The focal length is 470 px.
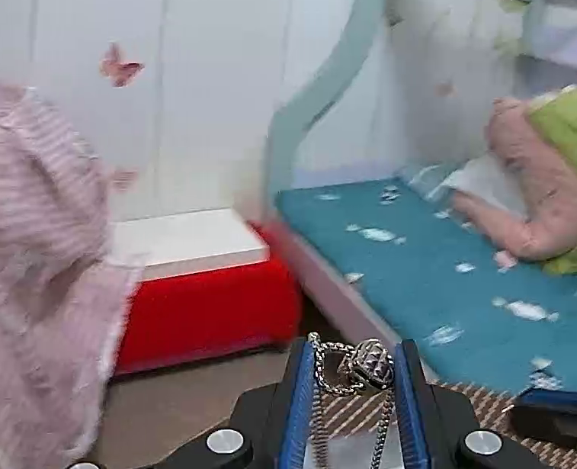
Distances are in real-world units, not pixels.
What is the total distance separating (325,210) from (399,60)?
0.63m

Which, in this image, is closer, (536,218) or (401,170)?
(536,218)

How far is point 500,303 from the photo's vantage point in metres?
1.10

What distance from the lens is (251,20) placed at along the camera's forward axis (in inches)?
53.11

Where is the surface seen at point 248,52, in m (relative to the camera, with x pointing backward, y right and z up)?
(-1.394, -0.138, 0.569)

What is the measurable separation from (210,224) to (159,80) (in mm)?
478

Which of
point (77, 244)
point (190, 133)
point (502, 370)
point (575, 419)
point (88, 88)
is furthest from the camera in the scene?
point (190, 133)

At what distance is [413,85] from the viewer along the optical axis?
1.67m

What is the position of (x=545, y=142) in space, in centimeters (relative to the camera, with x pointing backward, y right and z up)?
(-126.4, 78.0, 28.6)

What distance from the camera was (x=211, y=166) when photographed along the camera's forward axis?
1519 mm

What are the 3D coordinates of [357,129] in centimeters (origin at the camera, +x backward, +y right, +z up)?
(-166.3, 24.5, 38.3)

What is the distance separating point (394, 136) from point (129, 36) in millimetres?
1035

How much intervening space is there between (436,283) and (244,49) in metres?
0.91

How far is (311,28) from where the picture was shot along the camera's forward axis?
143.5 cm

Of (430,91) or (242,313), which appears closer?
(242,313)

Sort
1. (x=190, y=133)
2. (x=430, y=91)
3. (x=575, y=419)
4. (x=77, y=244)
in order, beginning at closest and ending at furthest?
(x=575, y=419)
(x=77, y=244)
(x=190, y=133)
(x=430, y=91)

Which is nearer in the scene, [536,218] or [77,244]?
[77,244]

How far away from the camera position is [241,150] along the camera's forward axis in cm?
153.7

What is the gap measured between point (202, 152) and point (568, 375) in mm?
1228

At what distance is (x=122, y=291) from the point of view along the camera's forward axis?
1.18m

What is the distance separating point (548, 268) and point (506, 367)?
1.807ft

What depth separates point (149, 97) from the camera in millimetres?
1337

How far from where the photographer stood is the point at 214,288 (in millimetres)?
1296
